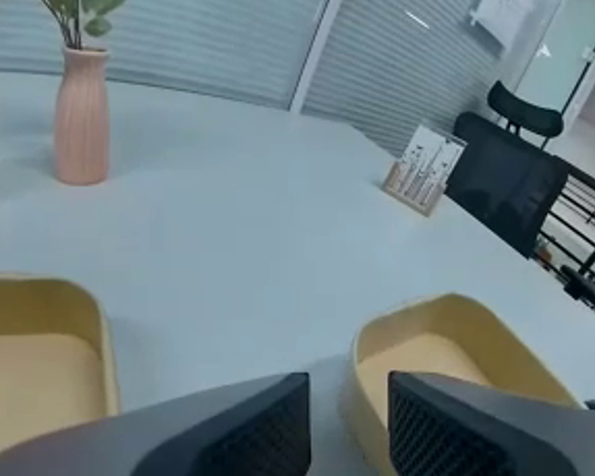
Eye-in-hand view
The surface at column 482, row 150 has a depth from the camera of 983 millimeters.
The surface at column 428, row 110 appears at a camera distance of 1033 millimeters.
The camera's distance to the surface at column 121, row 270 comes out to 233 millimeters.
